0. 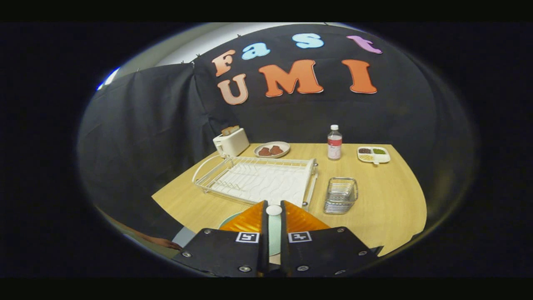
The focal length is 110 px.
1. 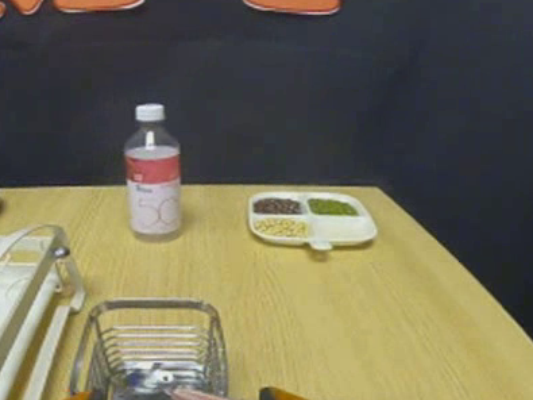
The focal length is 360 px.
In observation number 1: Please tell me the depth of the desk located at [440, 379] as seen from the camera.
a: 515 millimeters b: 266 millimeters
b
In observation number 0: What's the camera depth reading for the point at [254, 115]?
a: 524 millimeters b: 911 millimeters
b
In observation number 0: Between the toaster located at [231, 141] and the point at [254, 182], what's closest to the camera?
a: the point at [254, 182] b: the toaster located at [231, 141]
a
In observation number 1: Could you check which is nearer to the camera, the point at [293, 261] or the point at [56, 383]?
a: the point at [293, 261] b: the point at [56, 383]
b
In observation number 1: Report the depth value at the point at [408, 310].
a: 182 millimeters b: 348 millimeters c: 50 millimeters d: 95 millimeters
b
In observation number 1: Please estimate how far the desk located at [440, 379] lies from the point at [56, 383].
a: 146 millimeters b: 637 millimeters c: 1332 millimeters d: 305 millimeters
d
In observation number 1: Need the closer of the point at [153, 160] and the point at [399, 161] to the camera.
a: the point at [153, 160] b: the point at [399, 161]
a
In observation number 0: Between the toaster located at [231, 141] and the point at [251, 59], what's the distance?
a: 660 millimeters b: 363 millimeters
a
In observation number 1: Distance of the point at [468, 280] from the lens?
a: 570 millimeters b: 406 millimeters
b
